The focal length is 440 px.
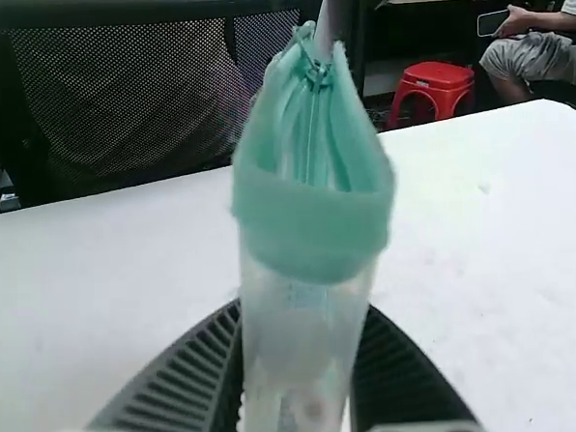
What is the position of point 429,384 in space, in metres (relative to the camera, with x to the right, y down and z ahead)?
(0.029, 0.035, 0.092)

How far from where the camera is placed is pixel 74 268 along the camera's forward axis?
294 millimetres

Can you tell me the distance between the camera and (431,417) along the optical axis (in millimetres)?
84

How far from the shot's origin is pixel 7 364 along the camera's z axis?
245 mm

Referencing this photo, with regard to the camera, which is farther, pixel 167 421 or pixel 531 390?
pixel 531 390

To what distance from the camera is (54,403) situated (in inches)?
9.08

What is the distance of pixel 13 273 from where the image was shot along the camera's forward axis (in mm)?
289

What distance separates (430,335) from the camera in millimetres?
271

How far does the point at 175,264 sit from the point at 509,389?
21.7 cm

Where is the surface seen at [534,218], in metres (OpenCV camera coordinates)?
(0.197, 0.002, 0.353)

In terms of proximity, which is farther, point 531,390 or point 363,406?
point 531,390

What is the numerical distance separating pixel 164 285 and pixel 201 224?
58mm

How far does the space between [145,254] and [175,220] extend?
0.04m

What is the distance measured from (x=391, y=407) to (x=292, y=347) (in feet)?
0.08

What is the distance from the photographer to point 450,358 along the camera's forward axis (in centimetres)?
26.0

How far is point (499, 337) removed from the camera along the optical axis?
0.896 ft

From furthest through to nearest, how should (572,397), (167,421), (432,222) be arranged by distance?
(432,222) → (572,397) → (167,421)

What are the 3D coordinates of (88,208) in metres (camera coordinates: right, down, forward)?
(-0.152, -0.006, 0.335)

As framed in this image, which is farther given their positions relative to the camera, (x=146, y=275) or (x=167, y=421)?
(x=146, y=275)

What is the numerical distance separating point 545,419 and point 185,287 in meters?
0.22

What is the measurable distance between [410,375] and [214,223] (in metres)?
0.25

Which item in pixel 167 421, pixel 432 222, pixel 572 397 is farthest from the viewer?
pixel 432 222

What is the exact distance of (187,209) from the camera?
0.34 metres
